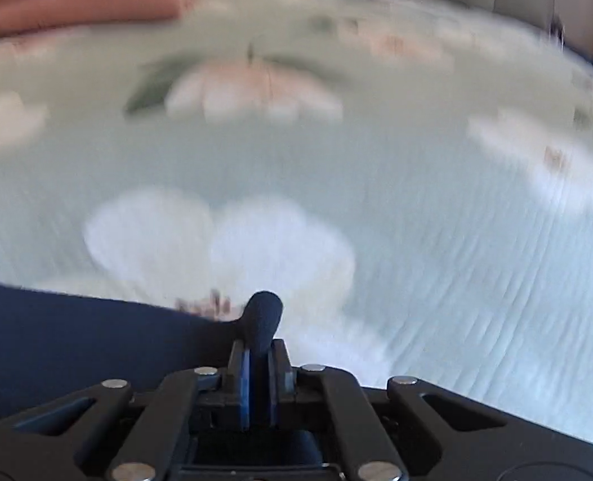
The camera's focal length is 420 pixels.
Is it the case that the surface at (428, 328) is closer to the camera than the surface at (82, 309)?
no

depth from camera for the surface at (227, 299)
Measure in centimeters.
The camera is 20.8 cm from the surface at (227, 299).

Which is at less depth: the surface at (105, 57) or the surface at (386, 400)?
The surface at (386, 400) is in front.

